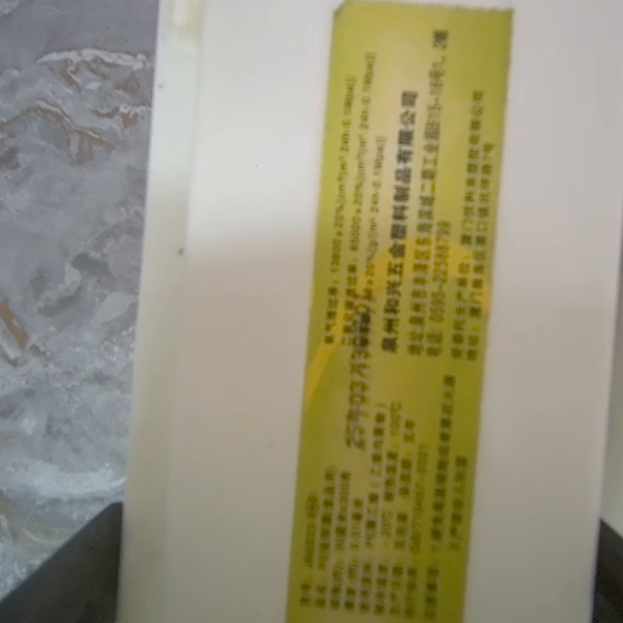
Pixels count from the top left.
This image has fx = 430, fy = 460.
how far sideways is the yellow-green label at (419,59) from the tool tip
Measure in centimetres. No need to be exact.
right 1
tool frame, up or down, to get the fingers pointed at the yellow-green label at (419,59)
up
